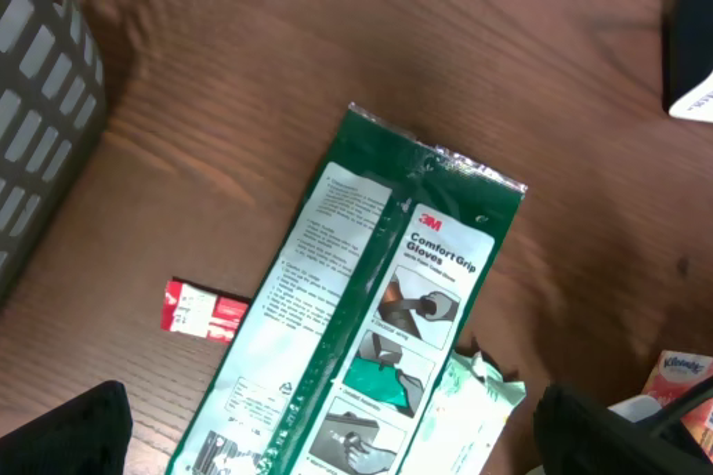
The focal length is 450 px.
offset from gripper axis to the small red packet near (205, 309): Left by 8.4 cm; down by 9.8 cm.
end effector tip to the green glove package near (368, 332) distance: 20.0 cm.
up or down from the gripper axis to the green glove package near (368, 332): Down.
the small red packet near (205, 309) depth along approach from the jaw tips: 18.4 cm.
